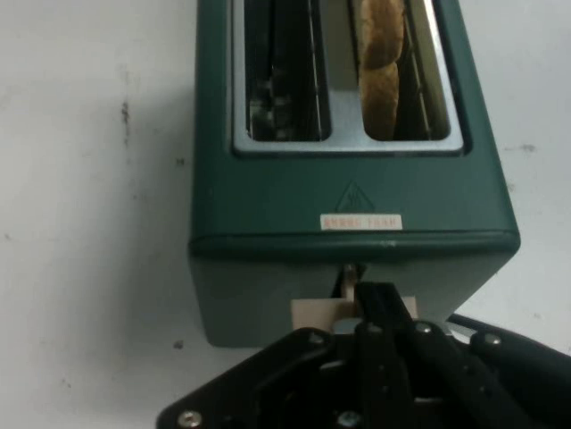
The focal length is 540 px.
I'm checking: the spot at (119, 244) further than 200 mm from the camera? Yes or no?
yes
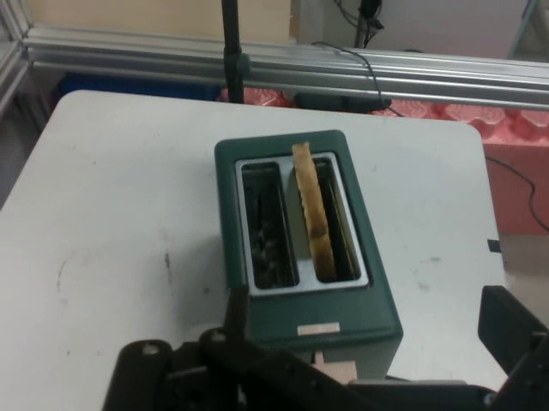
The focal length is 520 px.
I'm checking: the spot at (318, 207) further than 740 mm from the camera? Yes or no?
no
